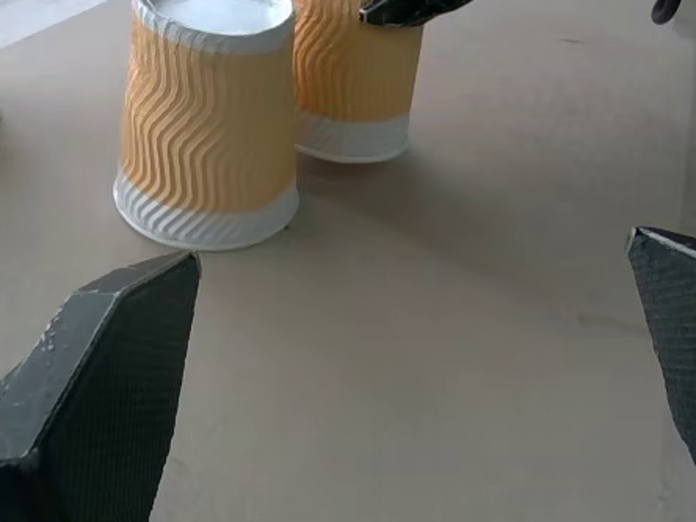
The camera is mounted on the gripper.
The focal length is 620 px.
Operator: What's the camera's distance to point 323,188 in centimetres?
Robot: 26.4 centimetres.
Operator: Estimate the real-world distance between point 677,254 and point 411,58. (Unit: centimetres)
Robot: 19.7 centimetres.
Operator: Please tell me the depth of point 677,254 as seen from the camera. (Unit: centimetres)
Robot: 7.9 centimetres.
Operator: Point 619,138 from point 466,123, distance in centimetres?
Robot: 9.0 centimetres.
